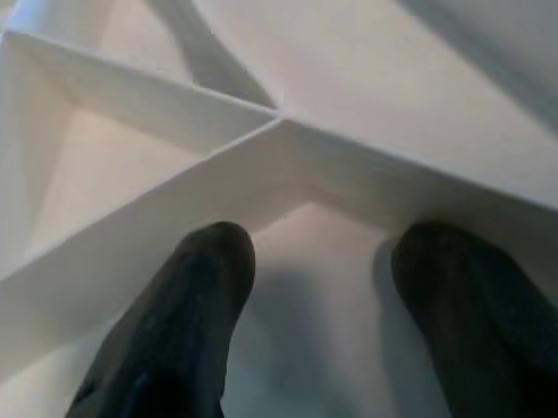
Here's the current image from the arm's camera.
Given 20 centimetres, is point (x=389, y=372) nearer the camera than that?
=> yep
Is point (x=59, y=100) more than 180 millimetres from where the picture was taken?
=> nope
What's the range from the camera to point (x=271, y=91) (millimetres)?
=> Around 97 millimetres.
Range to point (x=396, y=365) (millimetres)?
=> About 94 millimetres.
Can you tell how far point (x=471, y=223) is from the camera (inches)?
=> Around 3.5 inches.
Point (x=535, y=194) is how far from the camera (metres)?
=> Close to 0.083 metres.
